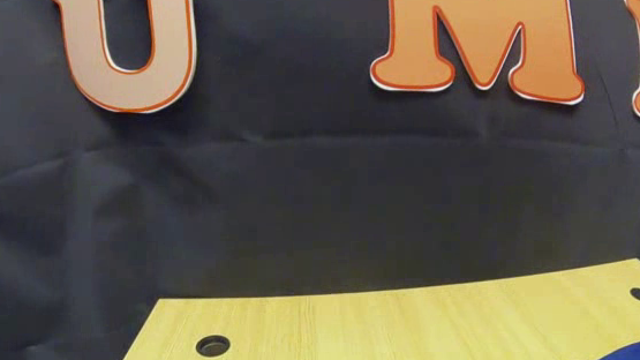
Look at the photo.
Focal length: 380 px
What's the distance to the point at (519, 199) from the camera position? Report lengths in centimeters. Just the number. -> 28.3
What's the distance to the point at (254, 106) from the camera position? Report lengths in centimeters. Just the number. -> 23.5
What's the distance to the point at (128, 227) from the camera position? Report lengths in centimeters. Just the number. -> 26.1
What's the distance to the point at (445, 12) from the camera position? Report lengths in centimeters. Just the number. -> 20.8
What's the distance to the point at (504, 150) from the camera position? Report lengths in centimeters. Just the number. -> 26.1
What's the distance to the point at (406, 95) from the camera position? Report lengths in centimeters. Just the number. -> 23.8
